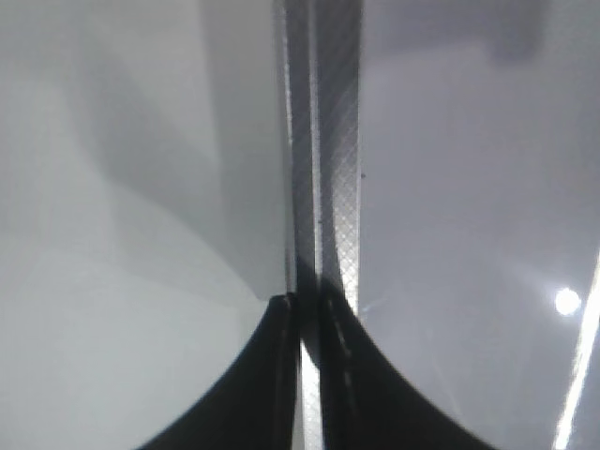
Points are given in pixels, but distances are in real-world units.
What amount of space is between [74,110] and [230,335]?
0.081 meters

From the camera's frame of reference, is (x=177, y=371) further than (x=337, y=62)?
Yes

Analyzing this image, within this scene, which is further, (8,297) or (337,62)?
(8,297)

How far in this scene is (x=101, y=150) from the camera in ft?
0.395

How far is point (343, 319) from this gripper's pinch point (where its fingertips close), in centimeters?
2.3

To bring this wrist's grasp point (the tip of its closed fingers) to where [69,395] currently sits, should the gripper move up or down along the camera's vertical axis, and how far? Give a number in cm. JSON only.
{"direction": "down", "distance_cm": 2.5}

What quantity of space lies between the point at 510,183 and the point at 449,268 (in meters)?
0.031

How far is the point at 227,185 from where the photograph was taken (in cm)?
12.8

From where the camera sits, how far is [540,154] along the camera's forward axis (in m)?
0.130

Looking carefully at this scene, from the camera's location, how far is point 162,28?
110 millimetres

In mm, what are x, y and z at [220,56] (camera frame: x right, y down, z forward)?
(-20, -38, 114)

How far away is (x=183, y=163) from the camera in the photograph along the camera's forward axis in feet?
0.408

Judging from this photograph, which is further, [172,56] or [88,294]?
[88,294]

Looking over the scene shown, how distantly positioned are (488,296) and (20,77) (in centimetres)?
14.5

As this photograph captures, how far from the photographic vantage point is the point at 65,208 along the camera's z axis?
0.126 m

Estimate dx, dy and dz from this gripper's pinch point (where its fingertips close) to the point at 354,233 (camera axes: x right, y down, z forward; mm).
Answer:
(13, -29, 9)

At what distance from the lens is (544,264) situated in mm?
145

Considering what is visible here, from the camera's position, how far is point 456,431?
6.5 centimetres

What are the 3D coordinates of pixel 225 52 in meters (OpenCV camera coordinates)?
(-0.018, -0.039, 0.114)

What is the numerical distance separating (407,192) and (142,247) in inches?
3.05

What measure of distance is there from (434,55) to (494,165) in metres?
0.036

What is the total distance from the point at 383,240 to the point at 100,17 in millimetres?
93

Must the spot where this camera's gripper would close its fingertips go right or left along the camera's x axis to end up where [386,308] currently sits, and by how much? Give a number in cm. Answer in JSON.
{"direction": "right", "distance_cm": 2.5}

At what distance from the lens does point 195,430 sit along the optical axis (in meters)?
0.065

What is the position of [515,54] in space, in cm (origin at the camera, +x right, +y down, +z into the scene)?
(5.5, -3.9, 11.9)
